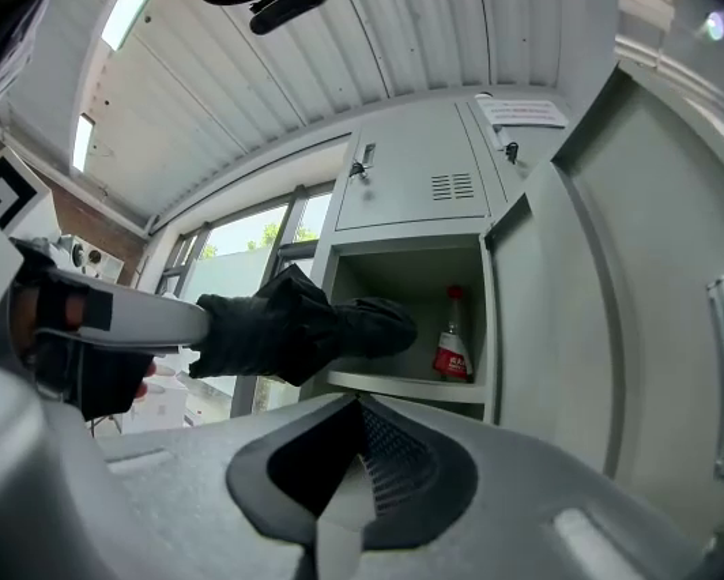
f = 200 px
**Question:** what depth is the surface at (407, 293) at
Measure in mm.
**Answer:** 578 mm from the camera.

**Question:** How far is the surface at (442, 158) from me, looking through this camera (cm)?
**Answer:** Looks like 33.7 cm.

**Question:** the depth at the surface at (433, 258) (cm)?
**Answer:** Its depth is about 39.7 cm.

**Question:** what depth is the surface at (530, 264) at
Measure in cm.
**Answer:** It's roughly 17.0 cm from the lens.

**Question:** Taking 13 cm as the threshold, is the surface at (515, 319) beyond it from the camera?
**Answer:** yes

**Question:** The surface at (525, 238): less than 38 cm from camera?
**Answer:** yes

